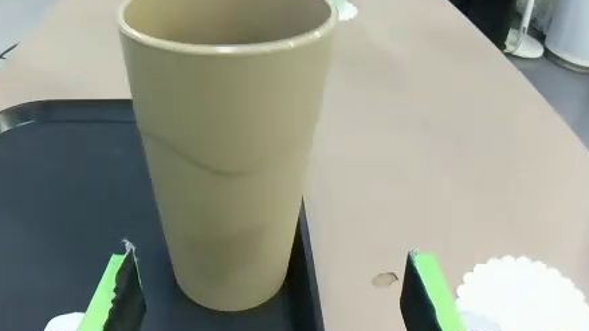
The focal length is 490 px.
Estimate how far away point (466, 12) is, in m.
2.06
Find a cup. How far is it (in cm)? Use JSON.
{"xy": [227, 52], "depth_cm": 15.1}
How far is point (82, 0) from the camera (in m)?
0.64
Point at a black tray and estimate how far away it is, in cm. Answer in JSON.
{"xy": [46, 188], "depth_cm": 32.5}
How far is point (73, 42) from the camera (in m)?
0.53
